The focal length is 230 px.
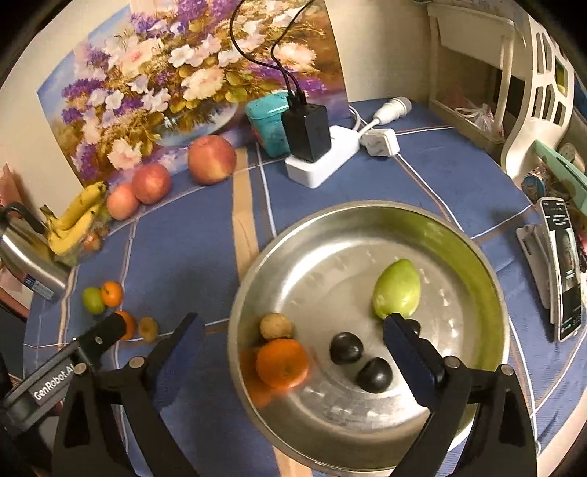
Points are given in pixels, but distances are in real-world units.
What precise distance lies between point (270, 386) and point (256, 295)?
7.9 cm

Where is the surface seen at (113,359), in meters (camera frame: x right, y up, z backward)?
(-0.233, -0.140, -0.198)

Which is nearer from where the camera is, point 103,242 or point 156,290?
point 156,290

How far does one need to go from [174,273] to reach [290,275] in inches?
5.83

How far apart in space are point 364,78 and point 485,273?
462 mm

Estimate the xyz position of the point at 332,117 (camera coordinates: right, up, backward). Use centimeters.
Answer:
(7.5, 25.5, -36.6)

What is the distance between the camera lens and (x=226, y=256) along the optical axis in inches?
9.59

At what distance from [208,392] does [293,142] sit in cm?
28.7

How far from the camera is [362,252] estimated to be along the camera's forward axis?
0.213 metres

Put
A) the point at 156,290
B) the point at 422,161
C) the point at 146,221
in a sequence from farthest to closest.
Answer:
the point at 146,221 > the point at 422,161 > the point at 156,290

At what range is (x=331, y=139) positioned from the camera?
0.259 meters

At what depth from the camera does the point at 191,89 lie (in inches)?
11.07

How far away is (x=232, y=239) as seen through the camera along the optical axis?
0.833 ft

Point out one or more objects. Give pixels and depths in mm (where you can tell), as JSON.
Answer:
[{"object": "phone", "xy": [563, 268]}, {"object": "small brown fruit", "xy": [275, 326], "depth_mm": 172}, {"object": "green fruit", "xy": [397, 288], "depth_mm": 155}, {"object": "steel bowl", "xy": [477, 257], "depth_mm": 152}]

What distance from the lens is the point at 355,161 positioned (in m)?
0.295

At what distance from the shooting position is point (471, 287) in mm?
156

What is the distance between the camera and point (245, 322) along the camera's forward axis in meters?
0.175

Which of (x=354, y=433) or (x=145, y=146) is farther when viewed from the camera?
(x=145, y=146)
